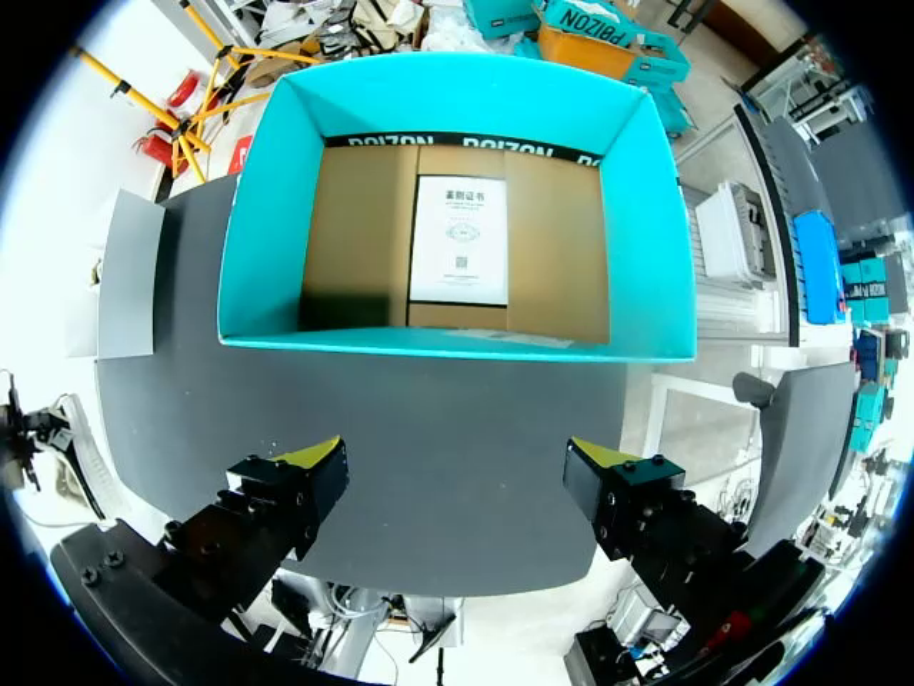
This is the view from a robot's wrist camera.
- Depth reading at the teal box?
- Close to 0.232 m.
- Determine whether the white card is narrower than 0.06 m.
- no
- The white card is how far from the camera?
- About 0.350 m.
- If you stretched a string from the worktop at (x=457, y=415) straight to the teal box at (x=264, y=199), how long would it be?
- approx 0.321 m
